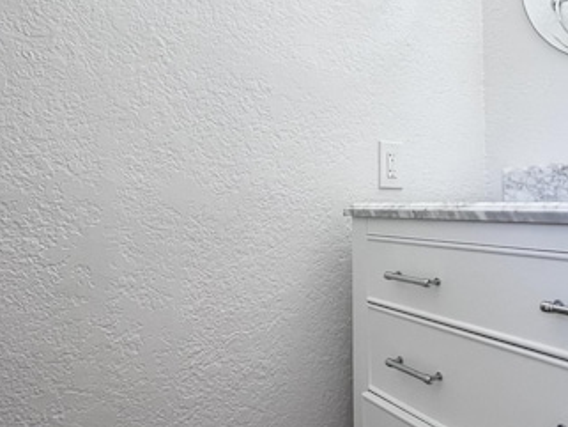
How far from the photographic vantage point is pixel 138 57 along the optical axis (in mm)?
1039

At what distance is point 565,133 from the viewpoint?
4.03 ft

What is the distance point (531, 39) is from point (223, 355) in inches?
48.4

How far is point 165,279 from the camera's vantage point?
3.52 feet

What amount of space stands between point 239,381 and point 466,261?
60 centimetres

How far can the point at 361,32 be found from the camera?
1270 mm

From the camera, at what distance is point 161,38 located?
106 centimetres

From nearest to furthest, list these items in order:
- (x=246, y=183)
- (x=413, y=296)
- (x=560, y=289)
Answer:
(x=560, y=289), (x=413, y=296), (x=246, y=183)

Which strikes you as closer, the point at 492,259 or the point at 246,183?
the point at 492,259

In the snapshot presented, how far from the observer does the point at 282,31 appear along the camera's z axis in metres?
1.17

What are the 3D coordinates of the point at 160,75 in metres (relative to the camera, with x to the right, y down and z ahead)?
(-0.26, -0.30, 1.06)

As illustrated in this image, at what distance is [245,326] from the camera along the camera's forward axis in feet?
3.75

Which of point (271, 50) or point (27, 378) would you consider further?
point (271, 50)

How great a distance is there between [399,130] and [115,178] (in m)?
0.75

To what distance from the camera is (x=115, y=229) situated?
1.03 m

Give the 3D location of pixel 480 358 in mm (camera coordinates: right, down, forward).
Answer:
(340, 248, 798)

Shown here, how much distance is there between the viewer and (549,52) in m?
1.27

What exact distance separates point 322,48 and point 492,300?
2.54 feet

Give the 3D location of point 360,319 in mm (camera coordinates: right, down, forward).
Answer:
(185, 247, 1124)

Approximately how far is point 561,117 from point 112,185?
1172 mm

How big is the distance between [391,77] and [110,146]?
30.2 inches

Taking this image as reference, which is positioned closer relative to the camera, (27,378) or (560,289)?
(560,289)

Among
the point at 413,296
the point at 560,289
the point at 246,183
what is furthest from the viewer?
the point at 246,183
